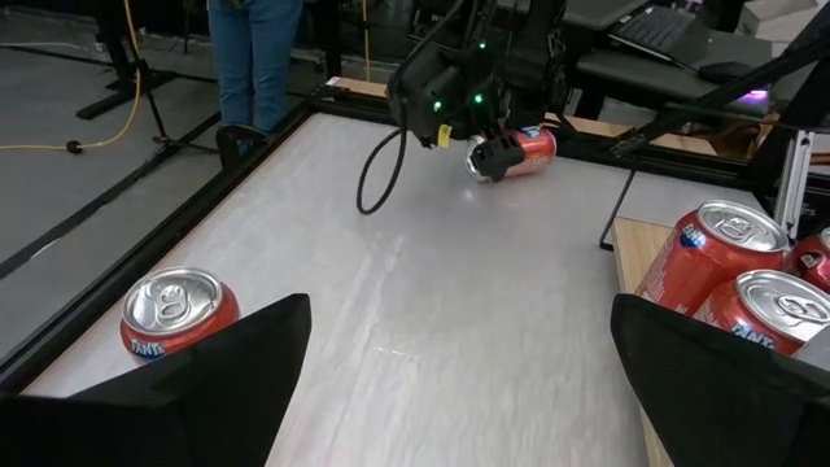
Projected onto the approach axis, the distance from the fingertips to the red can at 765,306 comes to 10cm.
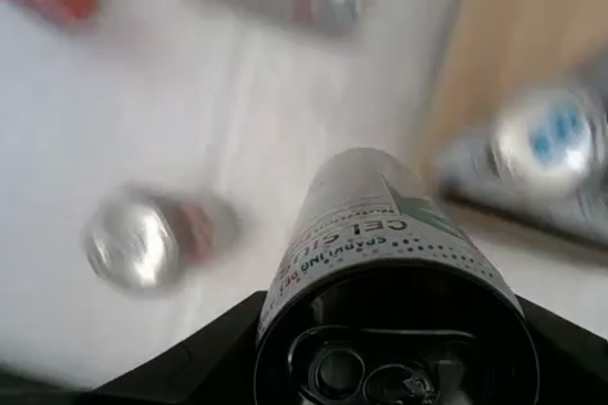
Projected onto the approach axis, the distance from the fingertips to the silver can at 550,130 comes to 9cm.
